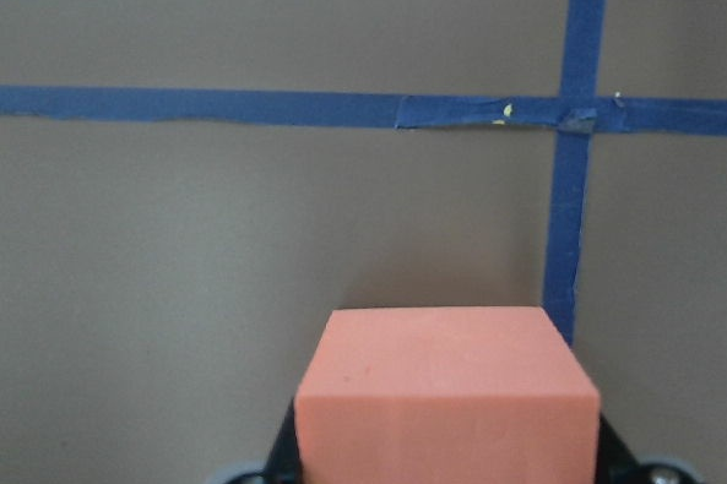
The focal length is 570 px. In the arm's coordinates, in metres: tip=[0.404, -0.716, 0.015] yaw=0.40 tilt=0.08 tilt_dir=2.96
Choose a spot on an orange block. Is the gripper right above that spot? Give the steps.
Orange block: pixel (439, 406)
Spot straight below the gripper: (437, 399)
Gap right in the image ≈ 0.001 m
Gap up in the image ≈ 0.023 m
Image right, in the arm's axes = (cos(yaw), sin(yaw)) = (cos(0.40), sin(0.40)) = (0.921, 0.389)
Image up, in the arm's axes = (-sin(yaw), cos(yaw)) = (-0.389, 0.921)
Move = gap right · image right + gap up · image up = 0.001 · (0.921, 0.389) + 0.023 · (-0.389, 0.921) = (-0.008, 0.022) m
Goal = tip + move = (0.404, -0.716) + (-0.008, 0.022) = (0.396, -0.694) m
Distance to move = √((-0.008)² + 0.022²) = 0.023 m
Lined up (within 0.02 m)? 0.023 ≥ 0.02, so no
